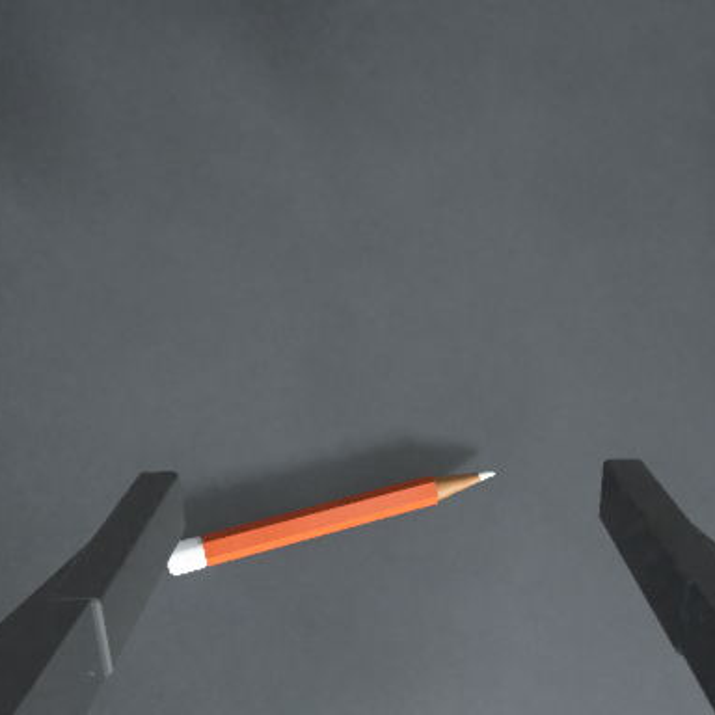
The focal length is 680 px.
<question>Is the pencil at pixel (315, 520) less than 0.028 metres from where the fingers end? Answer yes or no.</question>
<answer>No.</answer>
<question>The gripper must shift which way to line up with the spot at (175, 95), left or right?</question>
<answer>Left.</answer>
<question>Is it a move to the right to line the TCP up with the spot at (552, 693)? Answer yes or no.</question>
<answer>Yes.</answer>
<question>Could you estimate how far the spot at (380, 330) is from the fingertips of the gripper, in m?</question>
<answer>Around 0.093 metres.</answer>
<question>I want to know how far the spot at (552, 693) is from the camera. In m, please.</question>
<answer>Around 0.218 metres.</answer>
